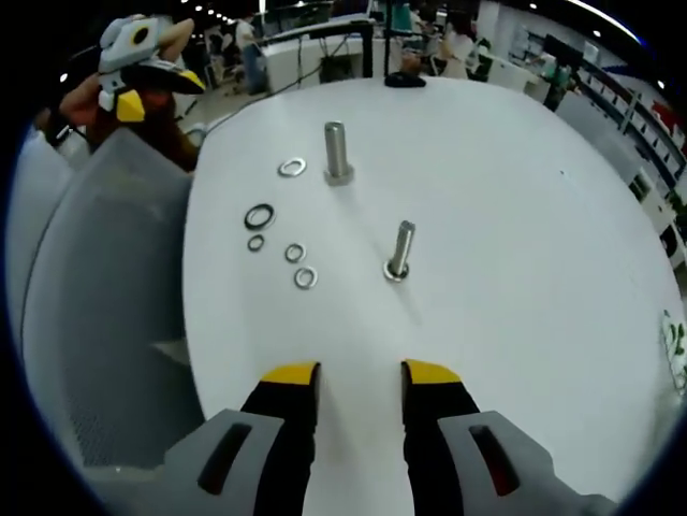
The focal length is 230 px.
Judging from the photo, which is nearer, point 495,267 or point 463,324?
point 463,324

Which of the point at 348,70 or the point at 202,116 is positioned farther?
the point at 202,116

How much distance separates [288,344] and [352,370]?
5.0cm

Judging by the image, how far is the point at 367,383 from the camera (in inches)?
5.49

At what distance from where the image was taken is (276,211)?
0.727ft

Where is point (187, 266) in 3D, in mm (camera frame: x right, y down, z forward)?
(-174, 4, 195)

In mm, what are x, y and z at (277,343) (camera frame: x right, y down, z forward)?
(-55, 61, 156)

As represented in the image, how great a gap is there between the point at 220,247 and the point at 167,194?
0.16 metres

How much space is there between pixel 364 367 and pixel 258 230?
6.23 inches

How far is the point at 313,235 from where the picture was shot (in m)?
0.20

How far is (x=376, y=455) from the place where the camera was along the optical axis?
0.367 ft

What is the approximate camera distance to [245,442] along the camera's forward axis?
0.154 feet

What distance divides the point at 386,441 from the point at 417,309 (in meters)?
0.10

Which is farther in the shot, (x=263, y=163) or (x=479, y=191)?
(x=263, y=163)

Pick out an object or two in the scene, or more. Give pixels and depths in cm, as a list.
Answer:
- small bolt (400, 251): 14.7 cm
- large bolt (336, 152): 20.3 cm

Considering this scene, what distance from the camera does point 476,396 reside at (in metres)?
0.13

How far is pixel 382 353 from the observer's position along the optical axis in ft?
0.49

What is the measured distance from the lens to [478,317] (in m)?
0.16
